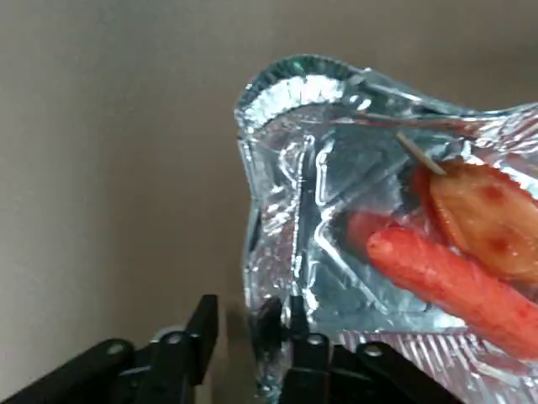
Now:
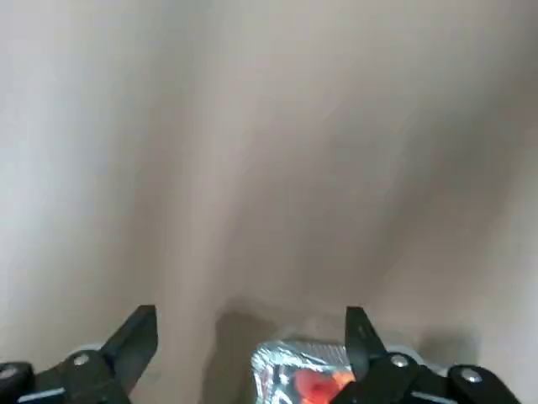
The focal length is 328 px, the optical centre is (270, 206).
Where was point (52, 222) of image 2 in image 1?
out of view
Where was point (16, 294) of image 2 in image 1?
out of view
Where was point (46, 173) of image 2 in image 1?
out of view
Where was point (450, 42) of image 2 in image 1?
out of view
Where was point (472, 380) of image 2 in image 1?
on the gripper
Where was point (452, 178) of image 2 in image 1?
out of view
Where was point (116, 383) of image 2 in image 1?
on the gripper
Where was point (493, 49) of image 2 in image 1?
out of view
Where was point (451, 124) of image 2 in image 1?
out of view
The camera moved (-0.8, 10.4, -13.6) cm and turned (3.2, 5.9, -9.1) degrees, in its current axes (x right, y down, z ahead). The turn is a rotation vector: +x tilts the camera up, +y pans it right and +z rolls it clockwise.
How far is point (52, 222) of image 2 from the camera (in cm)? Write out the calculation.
Match in image 1: out of view, so can't triangulate
Depth by eye ≈ 30.5 cm
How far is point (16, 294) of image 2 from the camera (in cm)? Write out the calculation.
Match in image 1: out of view, so can't triangulate
Depth by eye ≈ 31.5 cm
